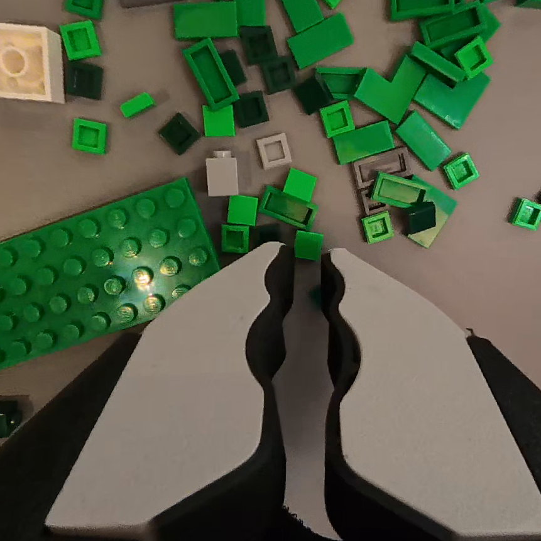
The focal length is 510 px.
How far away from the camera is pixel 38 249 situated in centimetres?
13.6

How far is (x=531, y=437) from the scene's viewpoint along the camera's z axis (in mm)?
72

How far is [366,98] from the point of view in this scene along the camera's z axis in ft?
0.436

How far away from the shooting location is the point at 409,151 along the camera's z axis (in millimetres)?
140

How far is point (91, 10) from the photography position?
129 millimetres

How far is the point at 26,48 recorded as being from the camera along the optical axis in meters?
0.126

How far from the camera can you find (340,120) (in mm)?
138

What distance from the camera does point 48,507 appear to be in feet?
0.218

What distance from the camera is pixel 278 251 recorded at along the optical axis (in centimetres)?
12.0
